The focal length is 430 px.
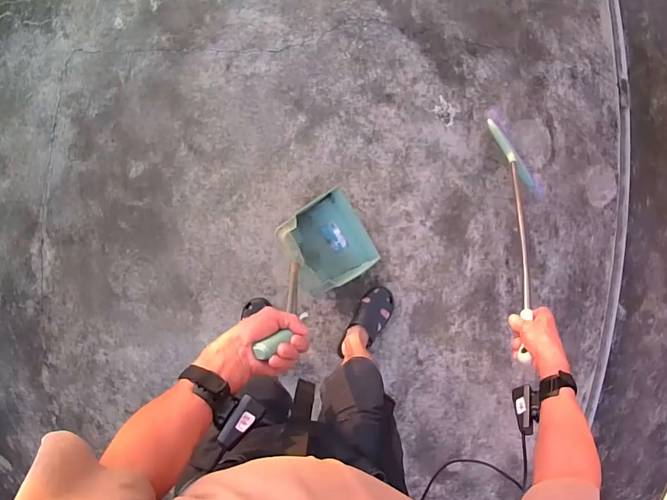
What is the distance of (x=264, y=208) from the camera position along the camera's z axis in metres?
1.224

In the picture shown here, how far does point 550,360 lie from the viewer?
51.6 centimetres

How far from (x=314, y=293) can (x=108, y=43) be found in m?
1.067

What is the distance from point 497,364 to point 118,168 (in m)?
1.353

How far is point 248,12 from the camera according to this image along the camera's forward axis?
1161 mm

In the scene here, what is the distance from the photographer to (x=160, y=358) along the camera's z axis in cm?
125.9

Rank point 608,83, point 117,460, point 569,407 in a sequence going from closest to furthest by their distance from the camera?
point 117,460 < point 569,407 < point 608,83

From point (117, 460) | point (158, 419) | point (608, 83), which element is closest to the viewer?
point (117, 460)

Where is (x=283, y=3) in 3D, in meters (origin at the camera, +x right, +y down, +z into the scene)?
(-0.166, -0.765, 1.159)

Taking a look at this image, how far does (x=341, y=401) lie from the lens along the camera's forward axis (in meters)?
0.740

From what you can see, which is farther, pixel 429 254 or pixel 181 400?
pixel 429 254

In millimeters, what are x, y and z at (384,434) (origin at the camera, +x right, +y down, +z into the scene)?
(80, 299, 636)

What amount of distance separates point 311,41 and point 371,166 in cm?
42.6

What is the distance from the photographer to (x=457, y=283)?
4.039 feet

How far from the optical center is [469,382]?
1.241 metres

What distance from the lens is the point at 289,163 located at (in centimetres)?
121.1

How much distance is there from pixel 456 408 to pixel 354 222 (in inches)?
26.74

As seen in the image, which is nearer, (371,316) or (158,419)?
(158,419)

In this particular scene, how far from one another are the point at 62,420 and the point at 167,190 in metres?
0.964

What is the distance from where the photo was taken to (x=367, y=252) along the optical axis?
122.5 cm

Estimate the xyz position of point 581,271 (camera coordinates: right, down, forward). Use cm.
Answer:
(80.7, 8.0, 121.9)

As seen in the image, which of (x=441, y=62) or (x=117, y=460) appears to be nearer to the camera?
(x=117, y=460)

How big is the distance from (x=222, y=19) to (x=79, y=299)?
1023mm
